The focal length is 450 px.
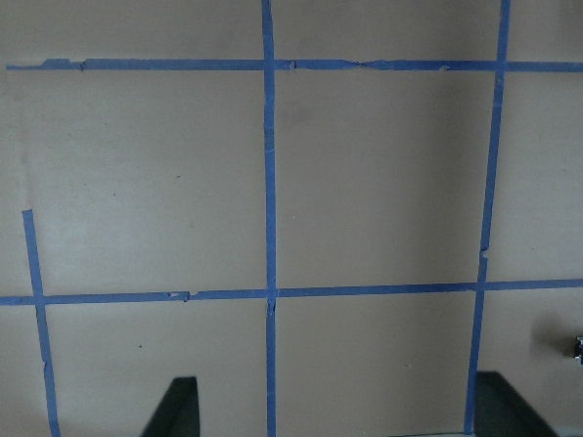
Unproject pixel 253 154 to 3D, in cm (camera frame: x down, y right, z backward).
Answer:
(-6.5, -3.9, -46.8)

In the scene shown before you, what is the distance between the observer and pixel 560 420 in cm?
55.9

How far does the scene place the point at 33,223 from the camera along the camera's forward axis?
46.9 cm

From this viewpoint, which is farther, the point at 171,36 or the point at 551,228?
the point at 551,228

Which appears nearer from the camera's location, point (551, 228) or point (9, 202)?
point (9, 202)

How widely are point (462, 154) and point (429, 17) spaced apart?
0.143 metres

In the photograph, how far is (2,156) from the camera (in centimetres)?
45.3

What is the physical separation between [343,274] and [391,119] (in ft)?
0.567

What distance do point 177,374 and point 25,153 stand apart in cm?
28.2

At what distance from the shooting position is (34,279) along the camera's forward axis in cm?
48.1

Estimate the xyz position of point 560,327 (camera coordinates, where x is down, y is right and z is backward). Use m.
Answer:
(0.129, 0.318, -0.531)

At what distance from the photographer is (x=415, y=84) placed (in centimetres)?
46.3

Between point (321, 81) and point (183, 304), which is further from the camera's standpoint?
point (183, 304)

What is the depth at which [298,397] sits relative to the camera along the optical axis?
20.87 inches

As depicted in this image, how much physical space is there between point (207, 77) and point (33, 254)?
0.257 metres

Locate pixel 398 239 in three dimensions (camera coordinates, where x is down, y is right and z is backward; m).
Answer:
(0.023, 0.117, -0.496)

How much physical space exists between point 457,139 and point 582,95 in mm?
141

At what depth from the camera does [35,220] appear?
46.9 centimetres

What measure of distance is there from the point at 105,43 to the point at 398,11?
28.5cm

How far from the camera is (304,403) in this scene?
0.532m

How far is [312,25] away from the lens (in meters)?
0.445
